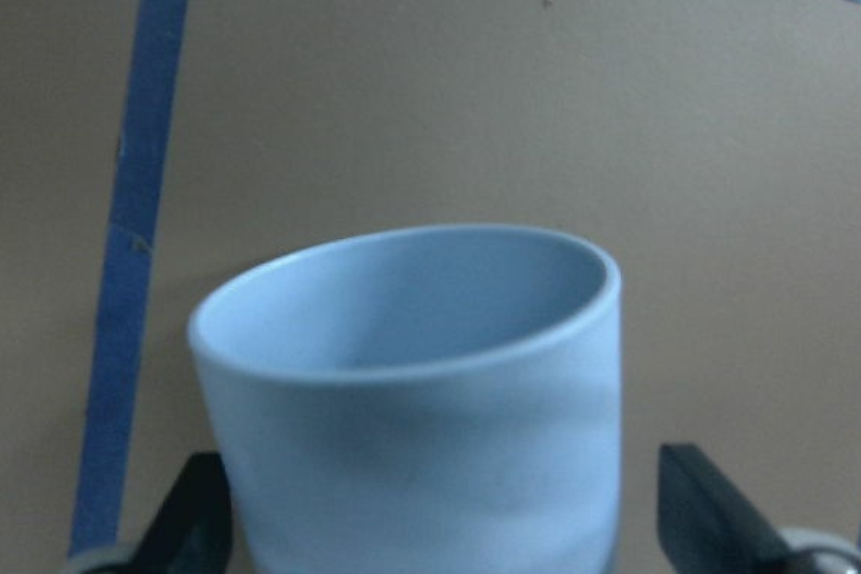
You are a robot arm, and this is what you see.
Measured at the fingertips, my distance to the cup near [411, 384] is 0.046 meters.
